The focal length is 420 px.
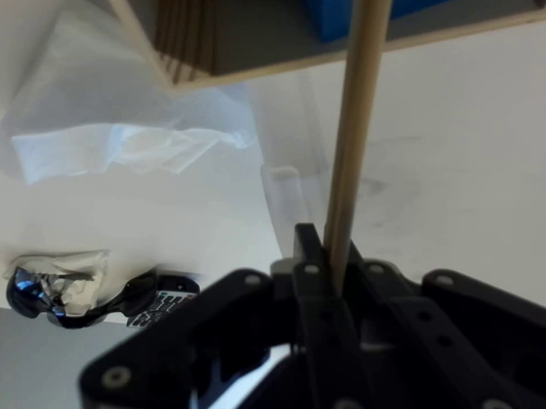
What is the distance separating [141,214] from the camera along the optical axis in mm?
344

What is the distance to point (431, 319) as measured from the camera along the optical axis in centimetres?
9.9

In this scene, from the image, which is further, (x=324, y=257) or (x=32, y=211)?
(x=32, y=211)

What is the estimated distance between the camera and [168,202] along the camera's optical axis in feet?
1.08

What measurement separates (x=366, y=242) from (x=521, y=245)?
0.227 feet

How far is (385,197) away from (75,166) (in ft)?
0.52

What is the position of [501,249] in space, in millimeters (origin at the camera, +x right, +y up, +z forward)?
(106, -21, 202)

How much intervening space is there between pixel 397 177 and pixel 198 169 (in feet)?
0.49

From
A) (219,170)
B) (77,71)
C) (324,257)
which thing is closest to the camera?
(324,257)

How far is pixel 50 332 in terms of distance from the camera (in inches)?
59.44

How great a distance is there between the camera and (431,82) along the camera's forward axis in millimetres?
166

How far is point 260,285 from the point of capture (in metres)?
0.12

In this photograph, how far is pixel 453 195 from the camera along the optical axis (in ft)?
0.63

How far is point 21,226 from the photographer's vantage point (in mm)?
349

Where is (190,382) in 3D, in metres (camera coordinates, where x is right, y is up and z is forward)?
(-0.017, -0.037, 0.085)

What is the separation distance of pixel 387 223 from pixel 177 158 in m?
0.14

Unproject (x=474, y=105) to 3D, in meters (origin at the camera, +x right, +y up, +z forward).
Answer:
(0.079, 0.039, 0.172)

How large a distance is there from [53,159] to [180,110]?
0.07 m

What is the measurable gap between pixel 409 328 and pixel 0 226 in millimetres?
363

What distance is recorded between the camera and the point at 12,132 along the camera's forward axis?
0.597 feet

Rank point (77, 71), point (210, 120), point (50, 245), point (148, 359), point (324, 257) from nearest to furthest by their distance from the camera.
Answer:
point (148, 359)
point (324, 257)
point (77, 71)
point (210, 120)
point (50, 245)

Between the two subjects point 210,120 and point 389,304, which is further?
point 210,120
